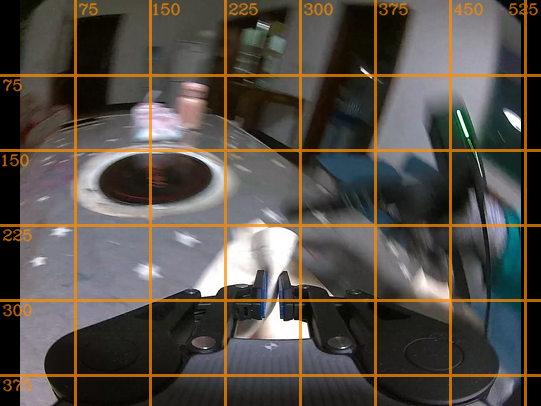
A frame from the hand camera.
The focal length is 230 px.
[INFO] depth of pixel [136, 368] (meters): 0.04
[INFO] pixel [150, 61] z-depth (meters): 3.14
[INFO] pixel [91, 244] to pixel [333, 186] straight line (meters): 1.15
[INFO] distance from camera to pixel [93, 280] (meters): 0.18
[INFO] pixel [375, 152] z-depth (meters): 1.81
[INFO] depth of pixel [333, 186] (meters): 1.21
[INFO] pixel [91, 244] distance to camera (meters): 0.21
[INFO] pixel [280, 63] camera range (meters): 2.45
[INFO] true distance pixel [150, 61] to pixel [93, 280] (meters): 4.73
